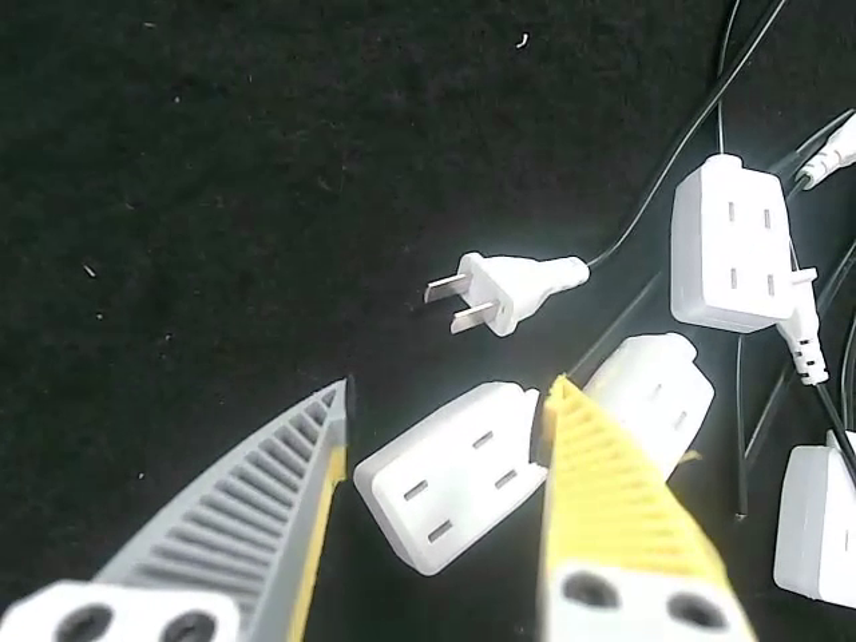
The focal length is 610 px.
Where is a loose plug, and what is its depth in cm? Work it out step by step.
Pixel: (508, 293)
Edge pixels: (504, 336), (508, 257)
Apparent size = sqrt((508 - 504)**2 + (336 - 257)**2) = 79 px
Actual size ~ 2.1 cm
Depth = focal length * actual size / apparent size = 610 * 2.1 / 79 = 16.2 cm
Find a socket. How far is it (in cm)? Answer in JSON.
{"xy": [448, 488], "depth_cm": 14.4}
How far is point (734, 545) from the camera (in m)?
0.194
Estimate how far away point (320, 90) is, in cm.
15.9
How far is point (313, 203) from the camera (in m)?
0.157
